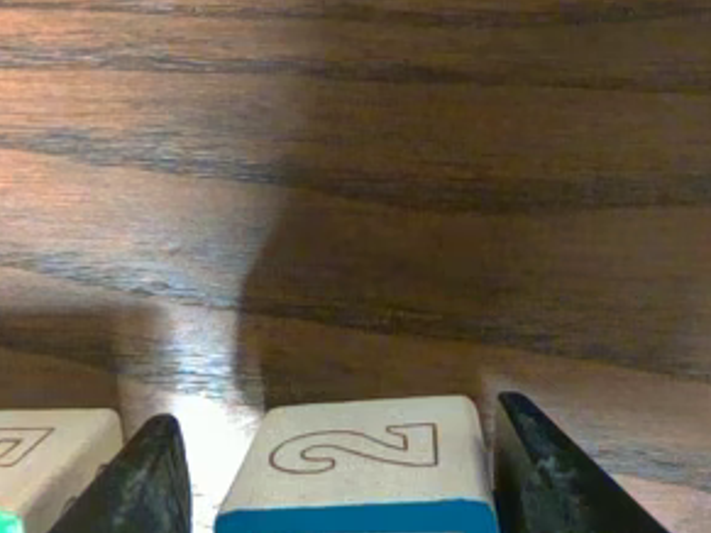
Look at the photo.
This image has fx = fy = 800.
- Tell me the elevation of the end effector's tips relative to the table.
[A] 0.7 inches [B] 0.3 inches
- [A]
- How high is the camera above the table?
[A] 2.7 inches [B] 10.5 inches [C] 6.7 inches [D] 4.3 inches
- [D]
